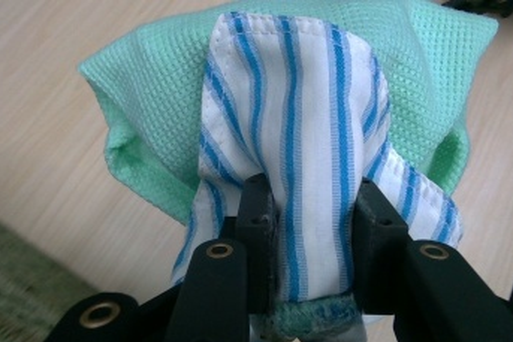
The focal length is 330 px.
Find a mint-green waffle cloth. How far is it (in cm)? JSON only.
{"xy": [428, 39], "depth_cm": 11.6}
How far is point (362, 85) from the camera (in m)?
0.088
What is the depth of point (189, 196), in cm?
13.1
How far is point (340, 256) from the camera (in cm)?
8.2
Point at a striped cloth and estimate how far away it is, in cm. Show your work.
Position in the image: (296, 105)
Edges: (310, 299), (351, 35)
Size in the image = √((351 − 310)² + (299 − 35)²) = 267 px
Actual size ≈ 7.0 cm
Distance = focal length × actual size / size in the image = 330 × 7.0 / 267 = 8.7 cm
